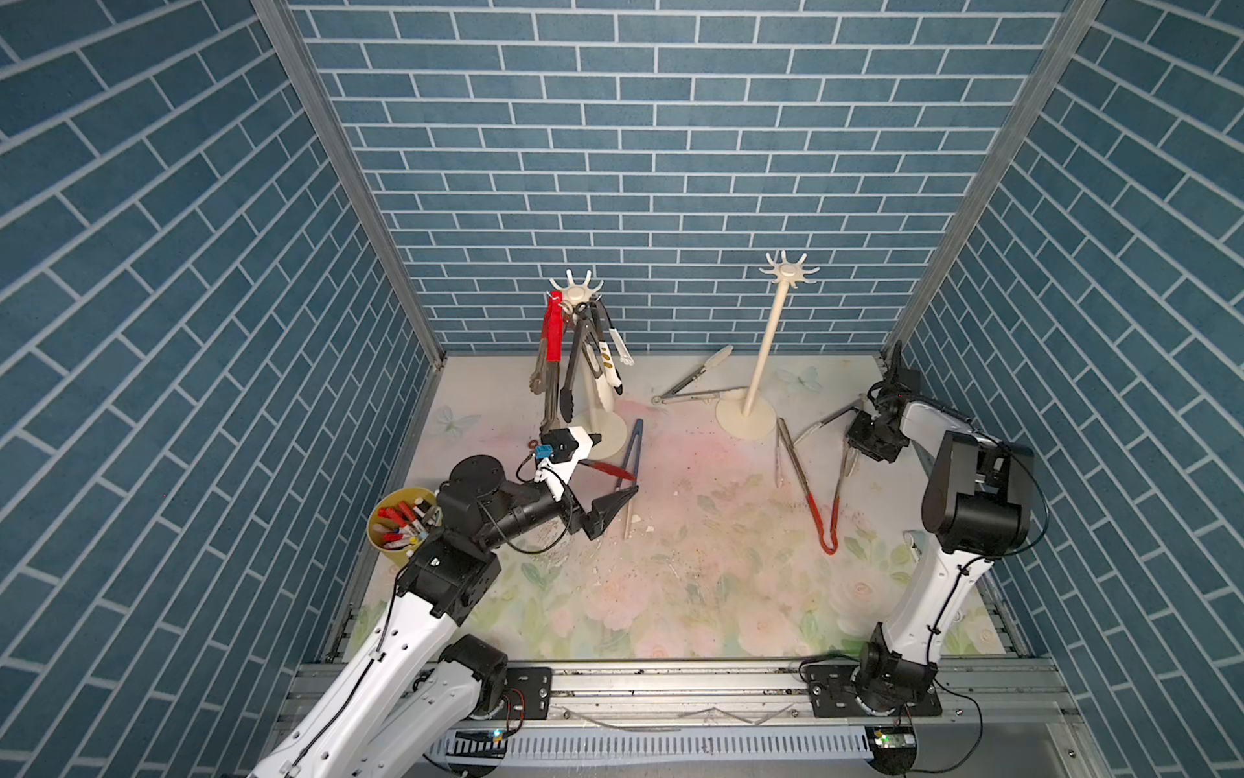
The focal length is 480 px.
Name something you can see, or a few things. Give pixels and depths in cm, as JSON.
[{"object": "black silicone tongs", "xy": [589, 319], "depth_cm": 75.9}, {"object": "steel tongs red handles", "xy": [787, 437], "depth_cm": 105.7}]
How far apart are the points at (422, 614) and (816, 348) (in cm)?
109.7
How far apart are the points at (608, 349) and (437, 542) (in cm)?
39.9
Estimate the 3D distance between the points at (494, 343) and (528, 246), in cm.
32.1
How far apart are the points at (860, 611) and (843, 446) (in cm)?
34.7
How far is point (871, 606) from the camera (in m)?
0.843
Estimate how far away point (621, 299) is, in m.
1.133
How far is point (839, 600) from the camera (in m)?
0.850
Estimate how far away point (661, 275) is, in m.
1.086
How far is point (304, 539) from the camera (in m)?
0.785
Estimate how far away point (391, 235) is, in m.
1.006
